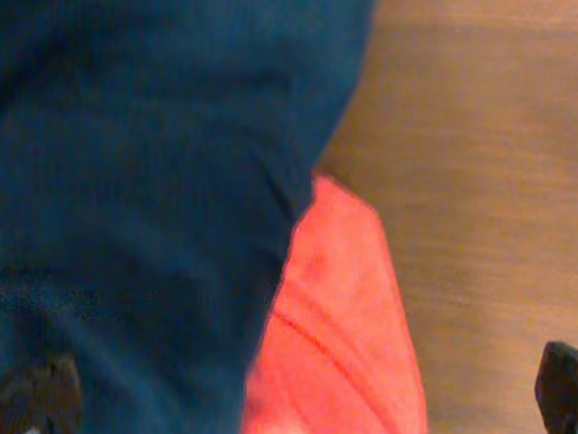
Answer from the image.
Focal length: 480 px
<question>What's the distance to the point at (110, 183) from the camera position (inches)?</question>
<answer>6.8 in</answer>
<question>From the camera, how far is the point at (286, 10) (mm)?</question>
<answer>216 mm</answer>
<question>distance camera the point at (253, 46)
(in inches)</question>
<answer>8.2 in</answer>
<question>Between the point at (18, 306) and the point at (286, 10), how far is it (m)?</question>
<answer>0.162 m</answer>
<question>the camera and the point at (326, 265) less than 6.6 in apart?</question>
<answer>No</answer>
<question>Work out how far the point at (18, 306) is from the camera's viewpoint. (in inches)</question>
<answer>6.0 in</answer>
